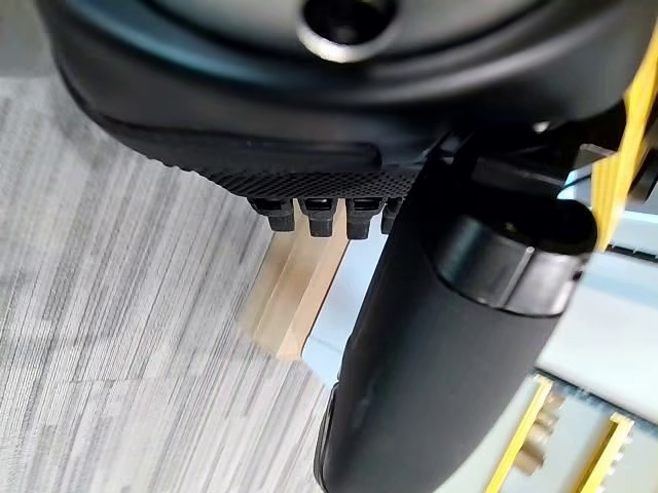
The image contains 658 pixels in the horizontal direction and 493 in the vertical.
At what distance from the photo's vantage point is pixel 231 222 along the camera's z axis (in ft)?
2.39

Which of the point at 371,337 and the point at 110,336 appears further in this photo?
the point at 110,336

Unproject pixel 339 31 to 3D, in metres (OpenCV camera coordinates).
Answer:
(-0.001, -0.031, 0.041)

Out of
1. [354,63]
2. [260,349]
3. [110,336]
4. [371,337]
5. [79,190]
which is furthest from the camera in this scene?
[260,349]

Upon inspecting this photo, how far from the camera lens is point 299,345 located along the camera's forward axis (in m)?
0.76

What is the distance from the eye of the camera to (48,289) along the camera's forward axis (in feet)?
1.75

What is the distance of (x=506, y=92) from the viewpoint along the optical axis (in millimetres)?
45

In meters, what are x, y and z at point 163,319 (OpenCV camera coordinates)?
(-0.403, 0.131, 0.698)

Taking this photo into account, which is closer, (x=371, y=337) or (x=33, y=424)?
(x=371, y=337)

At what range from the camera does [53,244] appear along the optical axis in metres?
0.51

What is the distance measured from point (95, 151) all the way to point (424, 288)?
2.099 ft

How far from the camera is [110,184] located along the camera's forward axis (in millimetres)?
536

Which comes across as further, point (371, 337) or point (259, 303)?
point (259, 303)

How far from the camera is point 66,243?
52.3cm

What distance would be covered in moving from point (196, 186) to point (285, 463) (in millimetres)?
1203

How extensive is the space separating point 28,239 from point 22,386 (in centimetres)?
27.8

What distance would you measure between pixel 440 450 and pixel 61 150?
646mm

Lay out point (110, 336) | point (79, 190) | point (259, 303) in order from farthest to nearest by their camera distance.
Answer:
point (259, 303), point (110, 336), point (79, 190)

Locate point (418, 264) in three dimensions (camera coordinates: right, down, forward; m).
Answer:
(0.015, 0.001, 0.062)

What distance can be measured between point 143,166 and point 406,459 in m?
0.65

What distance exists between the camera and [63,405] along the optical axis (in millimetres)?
612

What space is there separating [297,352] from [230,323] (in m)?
0.21

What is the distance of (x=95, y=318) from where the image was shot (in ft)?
1.97
